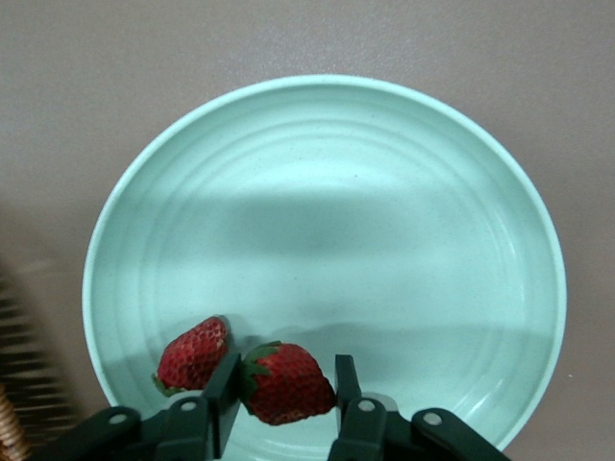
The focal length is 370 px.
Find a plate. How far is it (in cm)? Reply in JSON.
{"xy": [337, 212], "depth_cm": 16.6}
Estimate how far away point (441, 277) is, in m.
0.170
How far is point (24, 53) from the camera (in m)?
0.156
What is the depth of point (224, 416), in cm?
13.2
